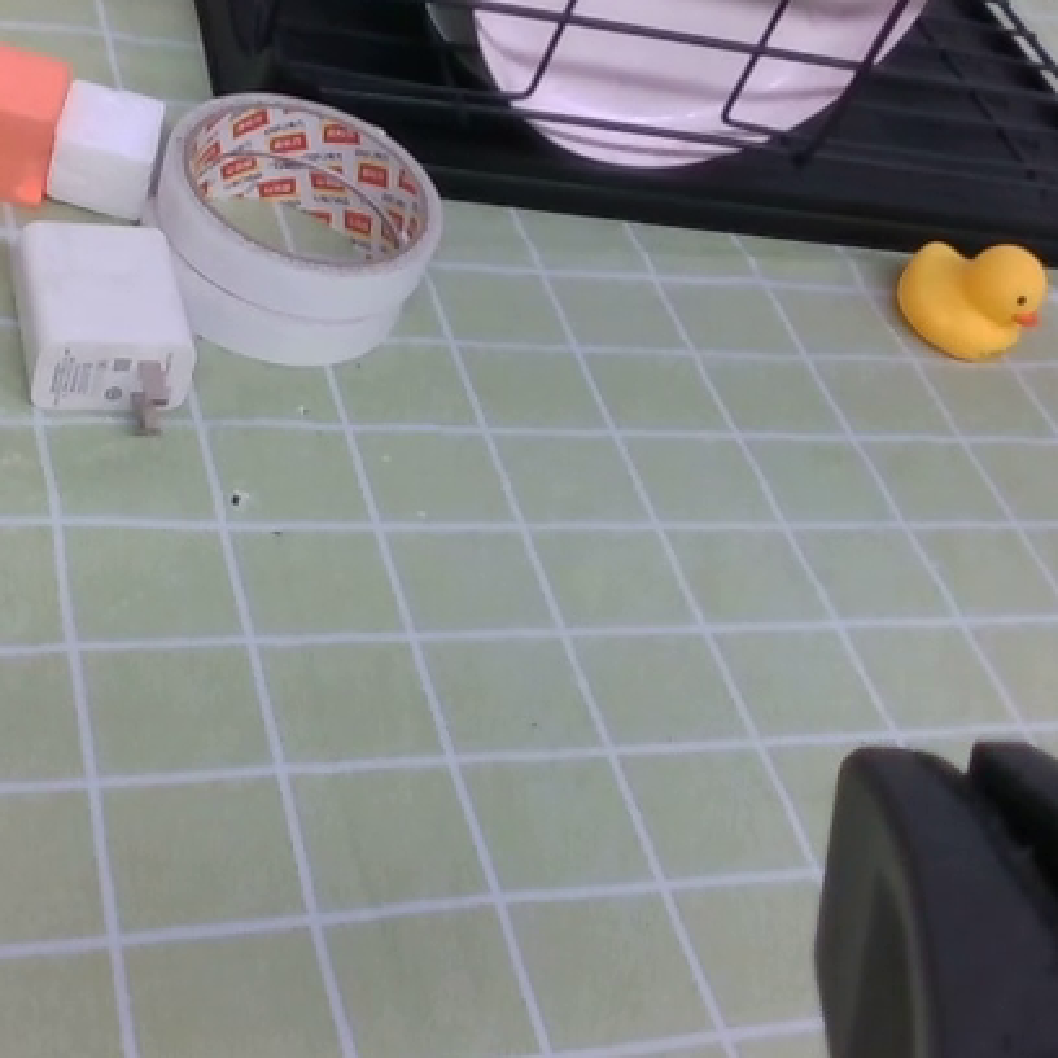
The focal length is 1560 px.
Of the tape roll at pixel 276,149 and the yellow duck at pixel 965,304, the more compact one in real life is the yellow duck.
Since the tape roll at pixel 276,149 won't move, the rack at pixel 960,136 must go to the left in the image to meet it.
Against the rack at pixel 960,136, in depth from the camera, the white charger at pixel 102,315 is closer.
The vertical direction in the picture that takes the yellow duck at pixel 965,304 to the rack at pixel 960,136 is up.
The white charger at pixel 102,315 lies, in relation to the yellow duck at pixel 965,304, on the left side of it in the image.
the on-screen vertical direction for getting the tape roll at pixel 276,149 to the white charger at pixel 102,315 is down
